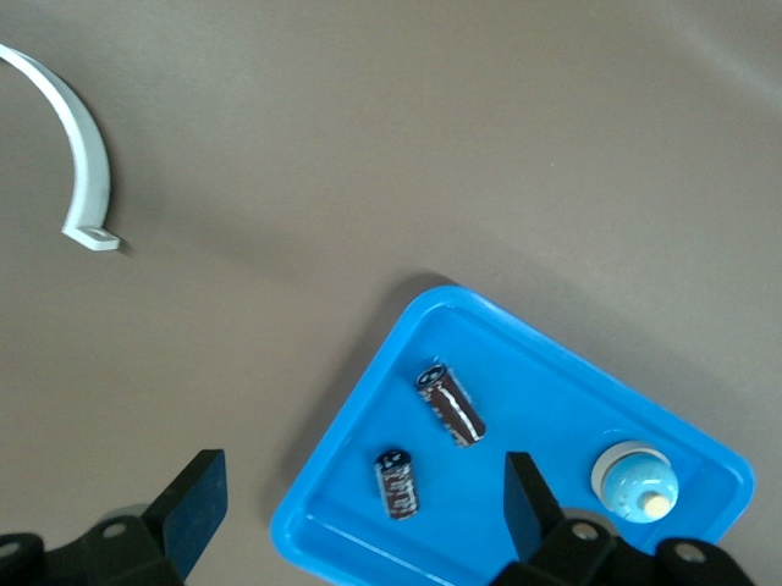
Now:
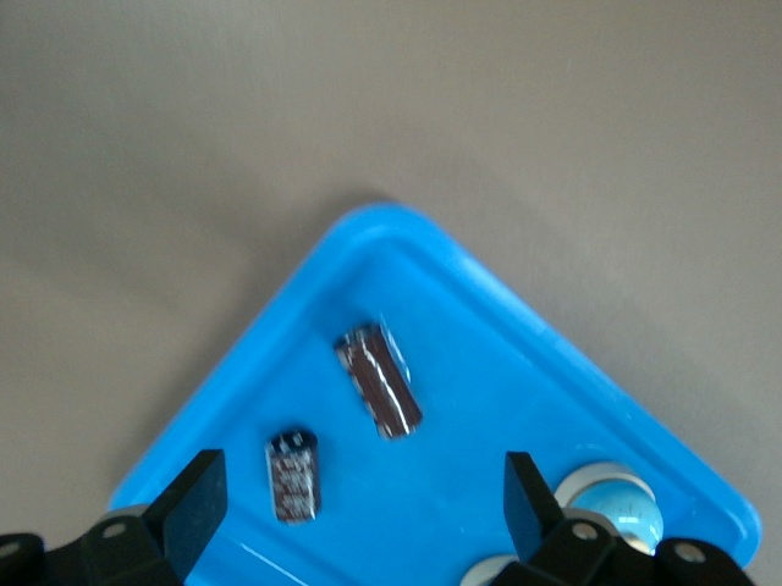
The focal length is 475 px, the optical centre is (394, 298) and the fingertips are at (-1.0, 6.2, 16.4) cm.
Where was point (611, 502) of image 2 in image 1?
[635, 470]
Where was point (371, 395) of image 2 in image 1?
[447, 417]
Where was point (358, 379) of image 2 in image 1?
[437, 408]
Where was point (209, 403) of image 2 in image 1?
[334, 441]
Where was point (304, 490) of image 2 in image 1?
[407, 493]
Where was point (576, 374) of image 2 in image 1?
[592, 381]
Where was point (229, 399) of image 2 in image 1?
[347, 436]
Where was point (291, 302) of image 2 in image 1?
[385, 362]
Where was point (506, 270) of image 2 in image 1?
[528, 311]
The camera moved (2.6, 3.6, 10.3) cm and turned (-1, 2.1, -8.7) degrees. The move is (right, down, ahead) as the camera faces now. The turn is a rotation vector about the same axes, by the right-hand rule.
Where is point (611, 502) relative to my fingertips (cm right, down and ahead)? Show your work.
Same point in image 1: (635, 470)
Lens distortion: small
Corrected for the turn = (635, 470) rotated by (1, -2.1, 8.7) degrees = (585, 490)
Shift in x = 585 - 611 = -26 px
Pixels from centre = 585 - 394 = 191 px
Depth = (focal length · move right - pixels from centre · move ahead) / shift = (475 · 2.6 - 191 · 10.3) / (-26) = (1235 - 1967.3) / (-26) = -732.3 / (-26) = 28.2 cm
Right of the camera ≈ 13.0 cm
Down from the camera ≈ 12.2 cm
From the fingertips = (right, down, depth) - fingertips = (13.0, 12.2, 28.2) - (-1.0, 6.2, 16.4) = (14.0, 6.0, 11.8) cm
Would closing now pinch that exact spot? no
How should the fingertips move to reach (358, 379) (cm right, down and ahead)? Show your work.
Same point in image 1: (437, 408)
Lens distortion: small
Corrected for the turn = (437, 408) rotated by (1, -2.1, 8.7) degrees = (403, 403)
Shift in x = 403 - 358 = 45 px
Pixels from centre = 403 - 394 = 9 px
Depth = (focal length · move right - pixels from centre · move ahead) / shift = (475 · 2.6 - 9 · 10.3) / 45 = (1235 - 92.7) / 45 = 1142.3 / 45 = 25.4 cm
Right of the camera = (x - centre x) · depth / focal length = (358 - 394) · 25.4 / 475 = -1.9 cm
Down from the camera = (y - centre y) · depth / focal length = (379 - 298) · 25.4 / 475 = 4.3 cm
From the fingertips = (right, down, depth) - fingertips = (-1.9, 4.3, 25.4) - (-1.0, 6.2, 16.4) = (-0.9, -1.9, 9.0) cm
Would closing now pinch that exact spot? no
